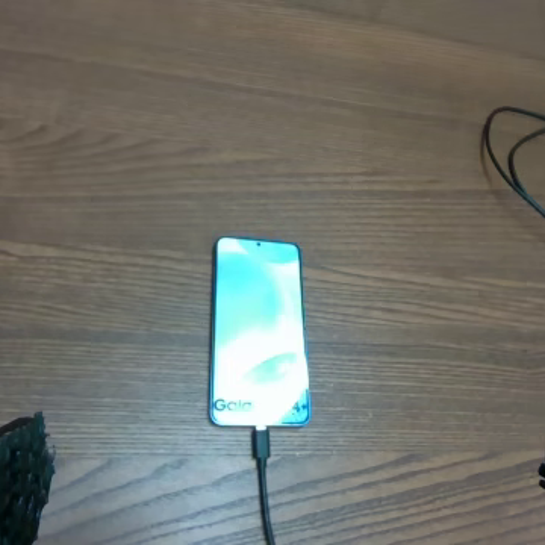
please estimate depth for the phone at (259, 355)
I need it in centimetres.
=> Somewhere near 38.3 centimetres.
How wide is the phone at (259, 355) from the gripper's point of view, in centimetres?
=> My estimate is 7.3 centimetres.
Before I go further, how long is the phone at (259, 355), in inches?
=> Roughly 6.1 inches at its longest.
